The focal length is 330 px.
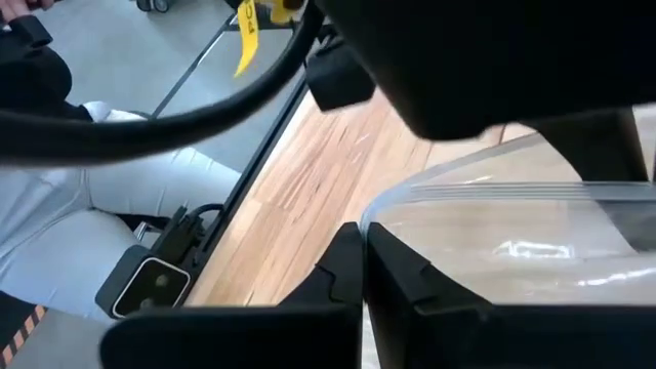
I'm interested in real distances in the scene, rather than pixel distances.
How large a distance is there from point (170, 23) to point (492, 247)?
127.08 inches

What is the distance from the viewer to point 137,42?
2.802 m

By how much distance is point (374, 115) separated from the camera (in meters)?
0.278

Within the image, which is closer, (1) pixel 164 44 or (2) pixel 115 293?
(2) pixel 115 293

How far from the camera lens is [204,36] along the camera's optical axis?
2.326 meters

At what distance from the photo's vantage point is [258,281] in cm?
24.2

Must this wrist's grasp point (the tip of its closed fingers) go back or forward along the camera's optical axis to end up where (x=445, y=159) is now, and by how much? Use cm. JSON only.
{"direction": "forward", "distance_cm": 12.1}

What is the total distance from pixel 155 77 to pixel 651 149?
2.639 meters

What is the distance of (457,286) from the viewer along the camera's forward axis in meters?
0.064

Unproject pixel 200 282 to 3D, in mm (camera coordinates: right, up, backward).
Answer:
(-100, -78, -264)

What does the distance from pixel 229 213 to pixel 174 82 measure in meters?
2.174

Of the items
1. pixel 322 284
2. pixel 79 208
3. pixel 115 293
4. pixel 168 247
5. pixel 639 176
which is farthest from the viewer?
pixel 79 208

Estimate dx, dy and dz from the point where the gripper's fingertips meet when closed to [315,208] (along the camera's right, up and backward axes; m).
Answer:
(-0.018, 0.000, -0.146)

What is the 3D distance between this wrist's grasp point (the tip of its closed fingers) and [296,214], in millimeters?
154

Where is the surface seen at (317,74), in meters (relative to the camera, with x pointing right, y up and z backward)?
(-0.003, 0.036, -0.108)

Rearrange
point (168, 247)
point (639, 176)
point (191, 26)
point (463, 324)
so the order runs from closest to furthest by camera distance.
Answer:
point (463, 324) → point (639, 176) → point (168, 247) → point (191, 26)

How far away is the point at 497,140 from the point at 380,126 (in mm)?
87

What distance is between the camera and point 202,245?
0.281 m

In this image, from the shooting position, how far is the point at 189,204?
0.665 m

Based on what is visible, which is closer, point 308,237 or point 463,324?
point 463,324

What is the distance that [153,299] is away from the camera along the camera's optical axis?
9.29 inches

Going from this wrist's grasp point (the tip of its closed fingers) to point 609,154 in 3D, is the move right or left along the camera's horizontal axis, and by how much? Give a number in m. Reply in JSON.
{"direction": "right", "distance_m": 0.062}

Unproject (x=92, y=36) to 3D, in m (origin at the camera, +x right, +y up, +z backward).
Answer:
(-2.366, 1.502, -3.342)

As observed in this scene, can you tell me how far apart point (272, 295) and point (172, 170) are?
1.689 feet

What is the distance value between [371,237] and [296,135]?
0.741 feet

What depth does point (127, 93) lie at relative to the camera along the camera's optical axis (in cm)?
237.1
